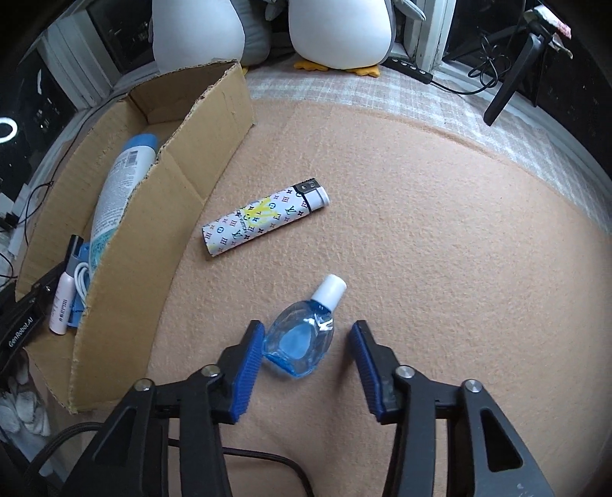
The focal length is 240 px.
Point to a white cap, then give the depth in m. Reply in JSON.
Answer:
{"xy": [329, 292], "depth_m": 0.121}

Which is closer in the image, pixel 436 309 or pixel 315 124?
pixel 436 309

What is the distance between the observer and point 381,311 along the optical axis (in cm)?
12.8

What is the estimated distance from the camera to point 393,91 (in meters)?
0.195

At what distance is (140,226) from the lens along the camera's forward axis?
9.6 centimetres

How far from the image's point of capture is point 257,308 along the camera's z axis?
5.24 inches

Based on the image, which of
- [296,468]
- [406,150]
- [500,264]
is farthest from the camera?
[406,150]

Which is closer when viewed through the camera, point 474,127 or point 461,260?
point 461,260

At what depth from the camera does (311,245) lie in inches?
5.61

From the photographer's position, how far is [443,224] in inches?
5.56

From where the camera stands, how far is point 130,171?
0.403 feet

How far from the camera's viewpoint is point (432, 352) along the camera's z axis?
4.64 inches

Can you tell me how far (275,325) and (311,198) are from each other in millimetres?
77

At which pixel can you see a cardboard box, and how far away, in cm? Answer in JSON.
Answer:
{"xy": [126, 275], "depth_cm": 9.4}

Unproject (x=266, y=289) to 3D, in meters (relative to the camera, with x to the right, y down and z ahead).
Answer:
(-0.023, 0.013, 0.136)

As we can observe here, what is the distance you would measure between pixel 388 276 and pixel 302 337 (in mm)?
62

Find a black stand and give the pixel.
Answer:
[511,80]

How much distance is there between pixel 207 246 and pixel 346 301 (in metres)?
0.089

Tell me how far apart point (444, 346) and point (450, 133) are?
191 millimetres

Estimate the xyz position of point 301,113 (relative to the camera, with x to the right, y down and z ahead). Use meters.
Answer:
(-0.005, -0.139, 0.183)

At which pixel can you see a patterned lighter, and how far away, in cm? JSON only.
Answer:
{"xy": [265, 221], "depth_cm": 13.8}
